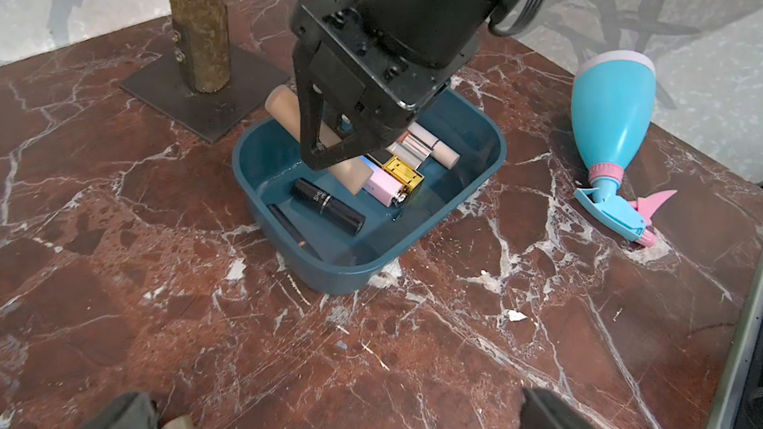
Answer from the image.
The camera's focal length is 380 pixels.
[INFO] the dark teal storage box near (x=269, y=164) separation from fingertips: 0.296 metres.
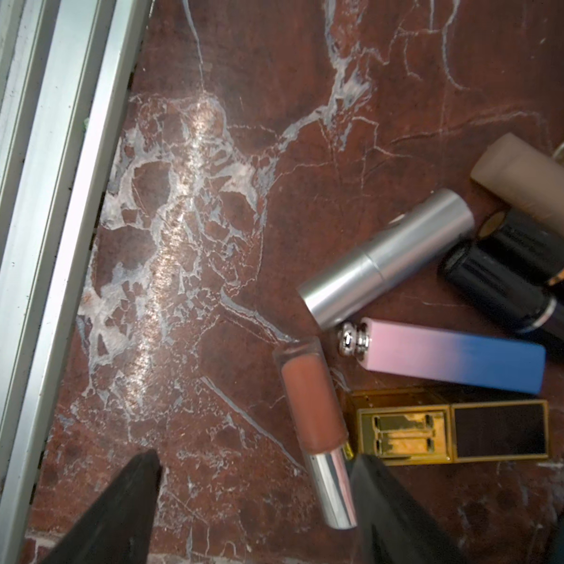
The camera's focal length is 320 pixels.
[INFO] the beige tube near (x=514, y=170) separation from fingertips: 0.148 metres.
